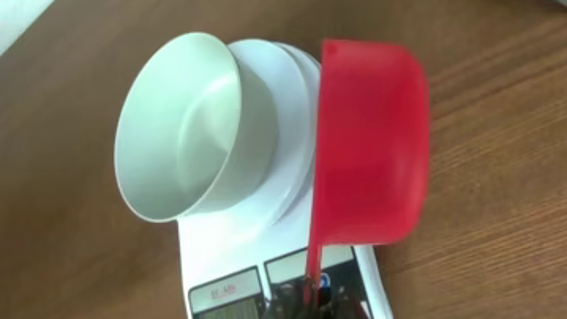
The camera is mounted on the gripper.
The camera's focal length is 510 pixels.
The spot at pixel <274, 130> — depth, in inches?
12.6 in
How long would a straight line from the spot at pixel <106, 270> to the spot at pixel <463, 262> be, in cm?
33.9 cm
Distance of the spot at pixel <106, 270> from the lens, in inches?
19.2 in
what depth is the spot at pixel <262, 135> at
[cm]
30.7 cm
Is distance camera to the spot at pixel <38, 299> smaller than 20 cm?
no
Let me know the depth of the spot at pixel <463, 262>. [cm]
27.3 cm
